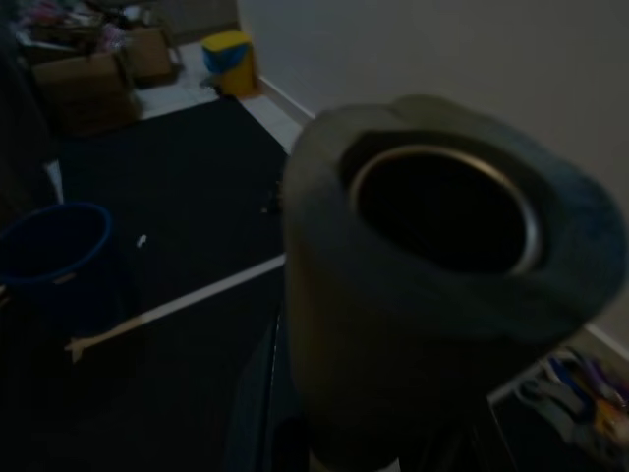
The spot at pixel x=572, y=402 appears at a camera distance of 577 mm.
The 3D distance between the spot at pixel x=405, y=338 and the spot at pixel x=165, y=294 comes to 867 mm.
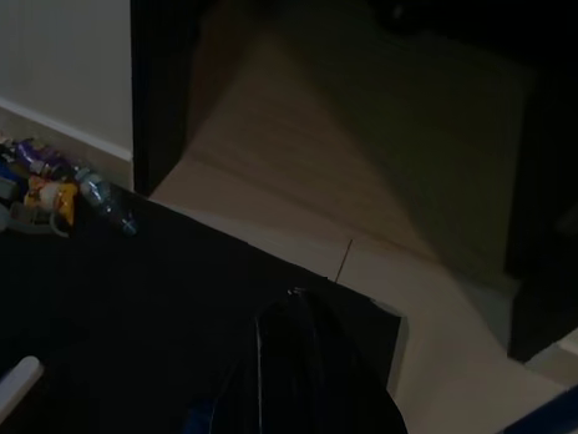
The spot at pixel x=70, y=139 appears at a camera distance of 642 mm.
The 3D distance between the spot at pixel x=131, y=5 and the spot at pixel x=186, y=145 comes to 315 mm.
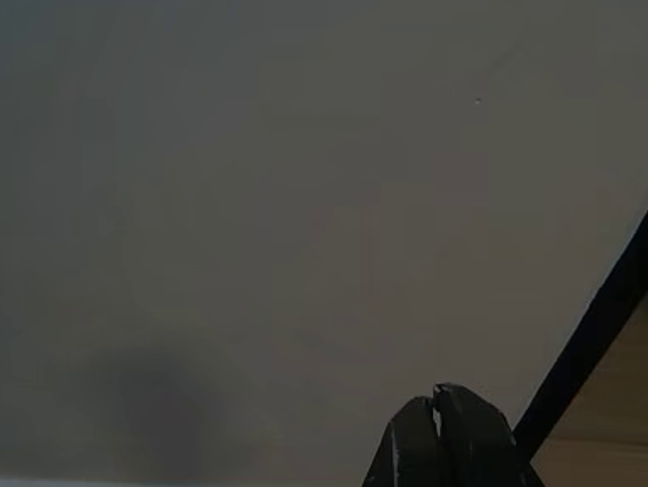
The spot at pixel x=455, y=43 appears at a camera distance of 235 mm.
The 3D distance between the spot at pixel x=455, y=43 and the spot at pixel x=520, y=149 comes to 53 mm.
